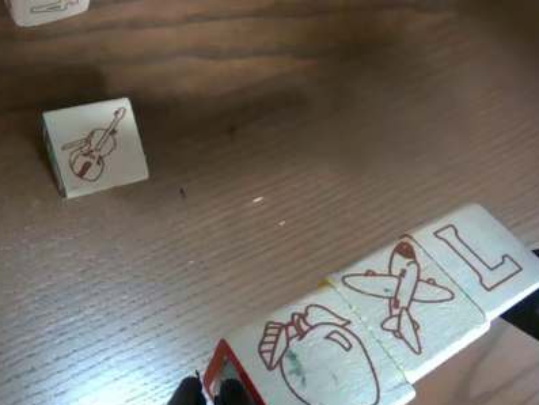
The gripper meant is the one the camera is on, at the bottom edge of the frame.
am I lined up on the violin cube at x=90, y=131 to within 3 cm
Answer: no
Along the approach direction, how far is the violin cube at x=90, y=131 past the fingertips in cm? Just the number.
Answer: 8.3
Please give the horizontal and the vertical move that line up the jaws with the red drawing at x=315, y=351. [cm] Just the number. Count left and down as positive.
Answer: -2.2, -1.2
